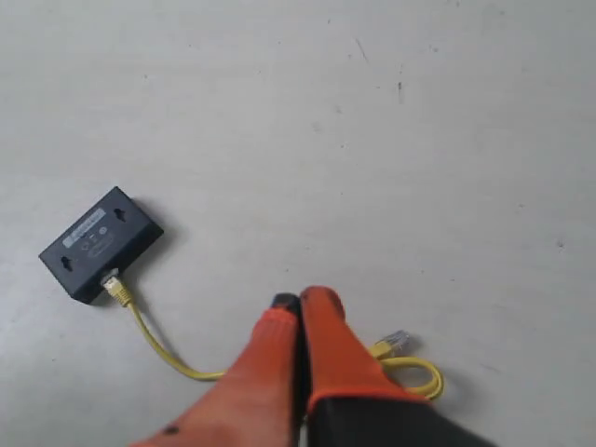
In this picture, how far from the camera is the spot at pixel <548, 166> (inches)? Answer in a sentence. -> The depth is 14.1 inches.
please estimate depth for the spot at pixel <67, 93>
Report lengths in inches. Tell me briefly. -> 18.9 inches or so.
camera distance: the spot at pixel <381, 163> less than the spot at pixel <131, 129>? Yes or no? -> yes
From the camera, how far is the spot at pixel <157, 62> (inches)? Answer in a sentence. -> It's 18.8 inches away.
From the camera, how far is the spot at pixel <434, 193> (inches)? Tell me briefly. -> Roughly 14.4 inches.
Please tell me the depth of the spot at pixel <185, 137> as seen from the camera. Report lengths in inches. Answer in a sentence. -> That's 17.0 inches.
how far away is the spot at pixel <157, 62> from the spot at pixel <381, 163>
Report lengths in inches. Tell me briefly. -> Close to 10.2 inches.
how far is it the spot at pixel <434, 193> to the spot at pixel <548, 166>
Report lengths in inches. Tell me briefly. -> 3.5 inches or so.
